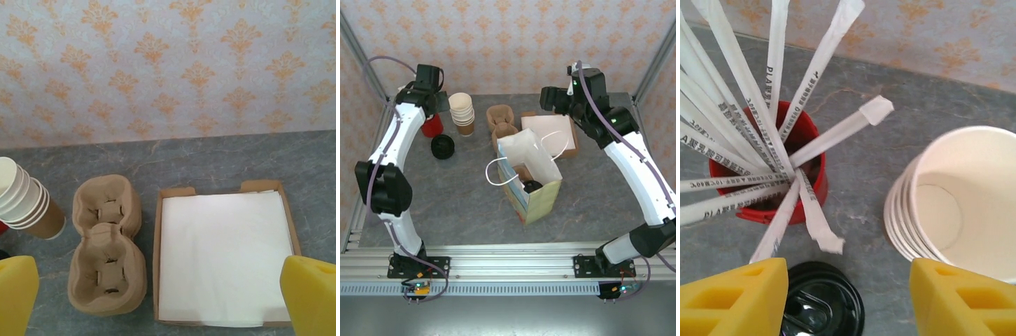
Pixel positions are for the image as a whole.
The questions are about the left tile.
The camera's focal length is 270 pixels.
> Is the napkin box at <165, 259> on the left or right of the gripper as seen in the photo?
right
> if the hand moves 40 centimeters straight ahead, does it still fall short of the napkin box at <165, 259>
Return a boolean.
false
